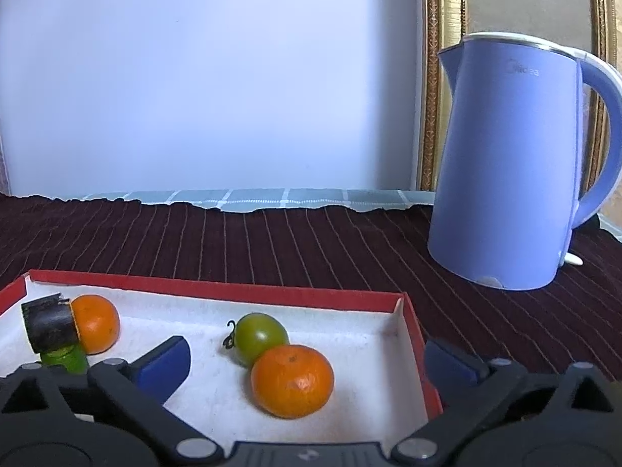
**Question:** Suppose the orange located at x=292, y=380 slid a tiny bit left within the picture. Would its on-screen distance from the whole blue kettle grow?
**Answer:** yes

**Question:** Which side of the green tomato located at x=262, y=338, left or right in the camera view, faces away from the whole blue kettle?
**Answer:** left

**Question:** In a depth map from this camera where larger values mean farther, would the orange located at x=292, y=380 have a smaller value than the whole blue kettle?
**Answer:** yes

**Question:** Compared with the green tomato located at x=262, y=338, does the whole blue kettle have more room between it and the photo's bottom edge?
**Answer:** yes

